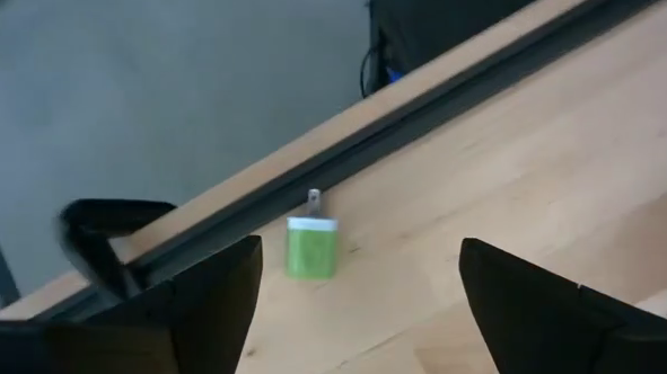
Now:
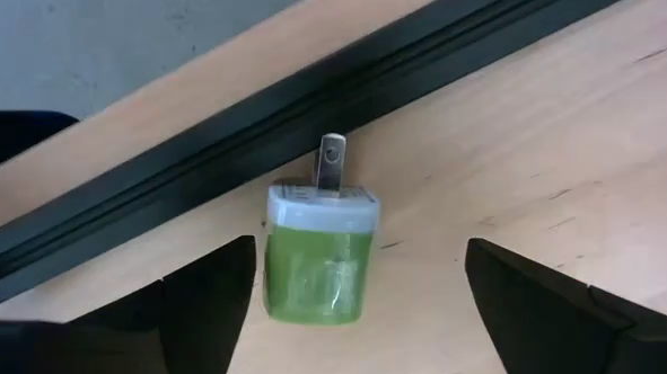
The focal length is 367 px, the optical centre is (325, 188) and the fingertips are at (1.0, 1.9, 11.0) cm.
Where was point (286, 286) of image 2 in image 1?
[296, 261]
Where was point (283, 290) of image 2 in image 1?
[295, 263]
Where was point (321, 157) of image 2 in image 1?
[309, 201]
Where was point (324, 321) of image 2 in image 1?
[313, 277]
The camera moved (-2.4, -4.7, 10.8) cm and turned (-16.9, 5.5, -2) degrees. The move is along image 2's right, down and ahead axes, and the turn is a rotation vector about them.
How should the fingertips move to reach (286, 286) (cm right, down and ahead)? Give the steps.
Same point in image 1: (296, 261)
Lens distortion: small
Without the rotation = (296, 261) rotated by (16.9, -5.5, 2) degrees = (260, 150)
Parallax in y = 150 − 286 = -136 px
Pixels from centre = 150 − 188 = -38 px
Depth = (focal length × move down − pixels from centre × move ahead) ÷ parallax = (367 × (-4.7) − (-38) × 10.8) ÷ (-136) = (-1724.9 − (-410.4)) ÷ (-136) = -1314.5 ÷ (-136) = 9.7 cm
Right of the camera = (x − centre x) × depth ÷ focal length = (286 − 325) × 9.7 ÷ 367 = -1.0 cm
Down from the camera = (y − centre y) × depth ÷ focal length = (286 − 188) × 9.7 ÷ 367 = 2.6 cm
Offset = (right, down, depth) − fingertips = (-1.0, 2.6, 9.7) − (1.0, 1.9, 11.0) = (-2.0, 0.7, -1.3) cm
Between the fingers? maybe
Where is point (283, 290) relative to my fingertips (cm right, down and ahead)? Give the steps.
Same point in image 1: (295, 263)
Lens distortion: small
Without the rotation = (295, 263) rotated by (16.9, -5.5, 2) degrees = (259, 152)
Parallax in y = 152 − 290 = -138 px
Pixels from centre = 152 − 188 = -36 px
Depth = (focal length × move down − pixels from centre × move ahead) ÷ parallax = (367 × (-4.7) − (-36) × 10.8) ÷ (-138) = (-1724.9 − (-388.8)) ÷ (-138) = -1336.1 ÷ (-138) = 9.7 cm
Right of the camera = (x − centre x) × depth ÷ focal length = (283 − 325) × 9.7 ÷ 367 = -1.1 cm
Down from the camera = (y − centre y) × depth ÷ focal length = (290 − 188) × 9.7 ÷ 367 = 2.7 cm
Offset = (right, down, depth) − fingertips = (-1.1, 2.7, 9.7) − (1.0, 1.9, 11.0) = (-2.1, 0.8, -1.3) cm
Between the fingers? maybe
